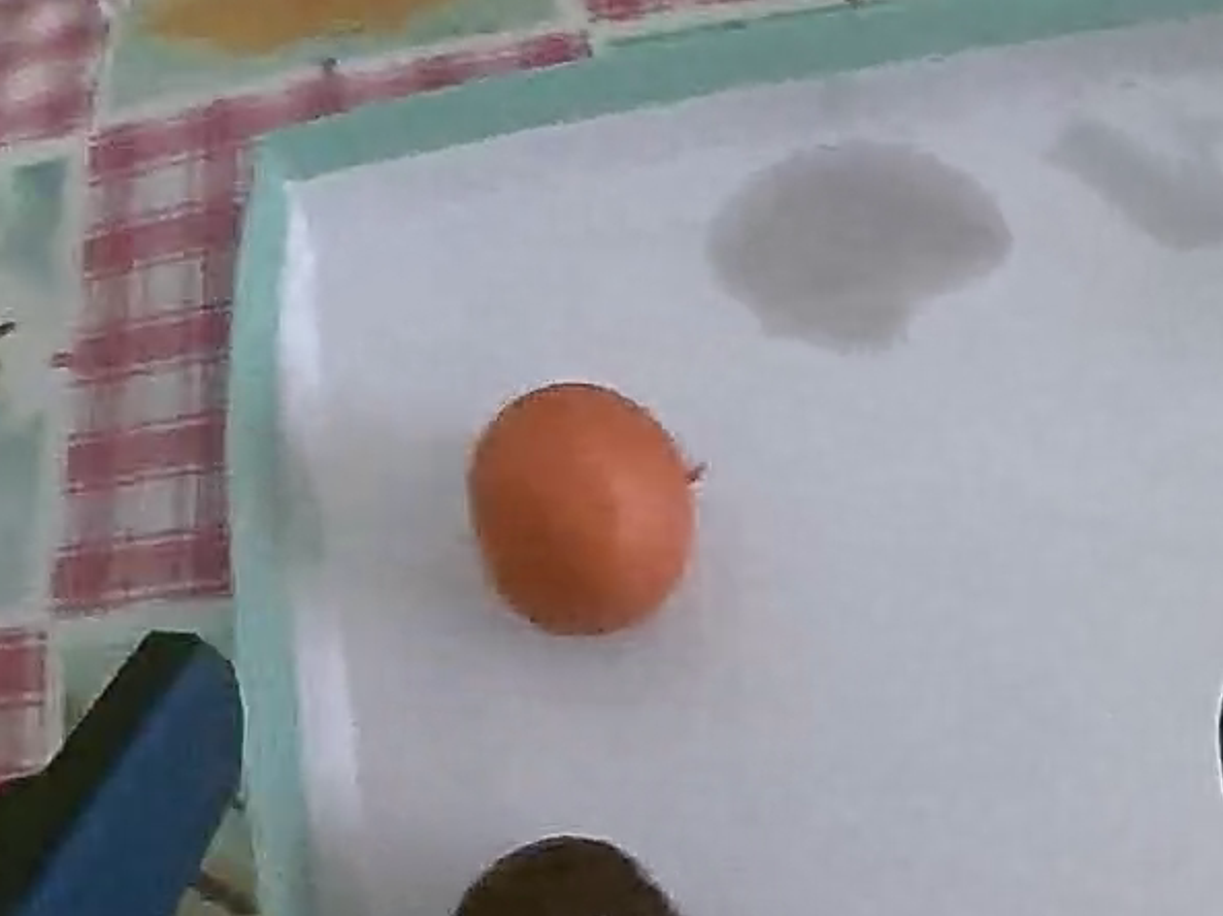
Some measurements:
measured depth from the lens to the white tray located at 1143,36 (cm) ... 26.8
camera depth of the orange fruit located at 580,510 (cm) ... 18.4
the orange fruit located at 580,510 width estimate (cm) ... 3.5
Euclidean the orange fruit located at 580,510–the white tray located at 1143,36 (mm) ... 169
